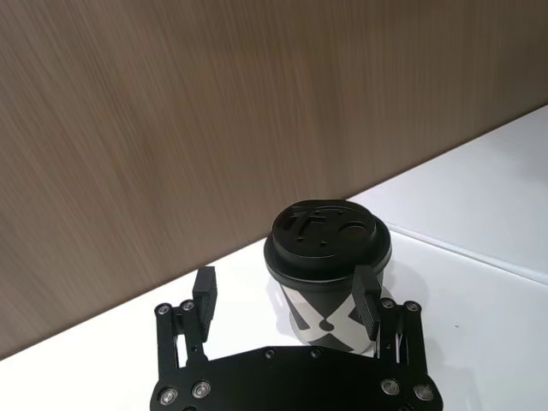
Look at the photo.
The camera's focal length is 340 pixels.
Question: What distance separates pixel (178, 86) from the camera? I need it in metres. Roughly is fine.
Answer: Approximately 0.31 m.

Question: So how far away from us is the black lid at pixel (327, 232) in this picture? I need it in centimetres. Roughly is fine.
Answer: Estimated at 22 cm.

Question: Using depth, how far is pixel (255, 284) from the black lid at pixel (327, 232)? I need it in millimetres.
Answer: roughly 158 mm

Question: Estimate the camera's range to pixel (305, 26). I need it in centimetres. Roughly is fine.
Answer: Approximately 35 cm.

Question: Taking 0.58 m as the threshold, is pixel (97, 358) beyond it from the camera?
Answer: no

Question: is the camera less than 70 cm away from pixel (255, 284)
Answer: yes

